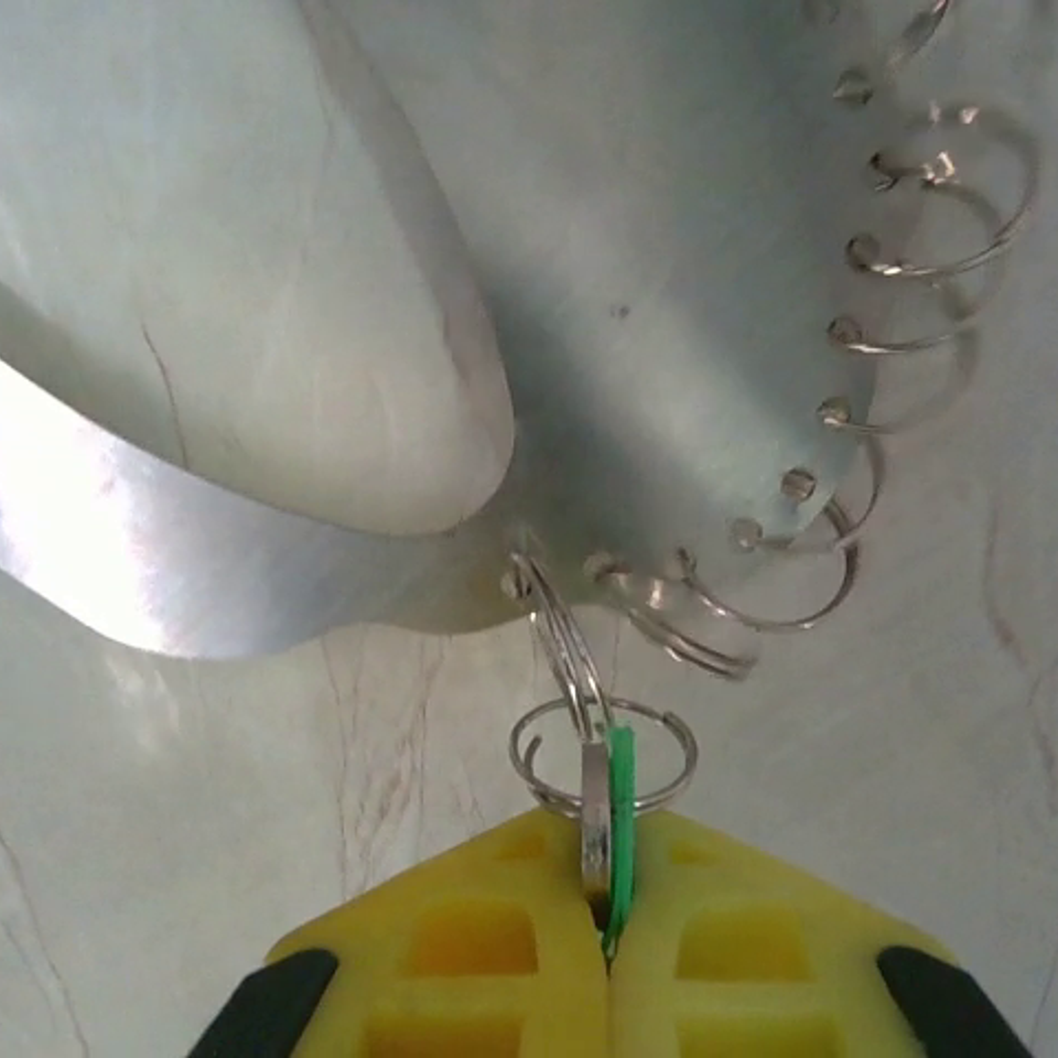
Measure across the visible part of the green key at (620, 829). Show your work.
Actual size ≈ 1.9 cm
Endpoints: (619, 935), (622, 726)
Size in the image = √((622 - 619)² + (935 - 726)²) = 209 px
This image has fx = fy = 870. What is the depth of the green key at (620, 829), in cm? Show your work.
Distance = focal length · actual size / size in the image = 870 · 1.9 / 209 = 7.9 cm
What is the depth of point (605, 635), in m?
0.119
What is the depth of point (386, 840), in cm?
12.2
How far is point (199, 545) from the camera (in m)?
0.106
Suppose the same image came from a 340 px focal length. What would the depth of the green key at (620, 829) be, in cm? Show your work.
Distance = focal length · actual size / size in the image = 340 · 1.9 / 209 = 3.1 cm
